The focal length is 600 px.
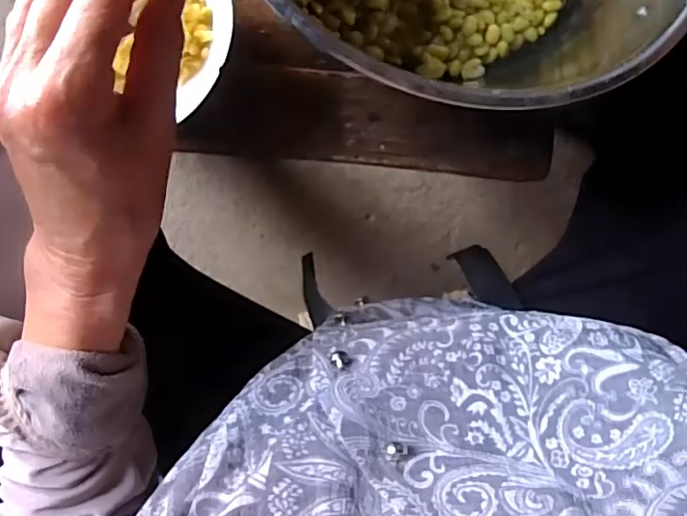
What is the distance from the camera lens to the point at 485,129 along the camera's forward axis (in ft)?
1.292

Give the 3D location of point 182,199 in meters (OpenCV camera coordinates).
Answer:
(-0.206, -0.076, 0.745)

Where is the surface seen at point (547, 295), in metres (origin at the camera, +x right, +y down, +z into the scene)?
(0.159, 0.028, 0.447)

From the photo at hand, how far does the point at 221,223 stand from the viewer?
0.774m

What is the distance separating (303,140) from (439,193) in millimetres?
420

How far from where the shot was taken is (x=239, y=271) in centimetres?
79.8

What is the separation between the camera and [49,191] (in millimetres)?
199

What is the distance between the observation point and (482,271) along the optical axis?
493 mm

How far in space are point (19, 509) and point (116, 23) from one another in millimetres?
263

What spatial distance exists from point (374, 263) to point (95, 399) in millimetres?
579

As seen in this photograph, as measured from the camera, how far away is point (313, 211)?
30.88 inches

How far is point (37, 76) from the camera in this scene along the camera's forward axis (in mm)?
172

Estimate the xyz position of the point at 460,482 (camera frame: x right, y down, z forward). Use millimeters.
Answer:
(47, 90, 225)

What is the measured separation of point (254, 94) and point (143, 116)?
0.182 meters

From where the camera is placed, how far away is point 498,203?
2.615ft

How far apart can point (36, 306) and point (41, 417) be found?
0.054 meters

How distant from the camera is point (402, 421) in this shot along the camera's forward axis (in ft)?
0.812
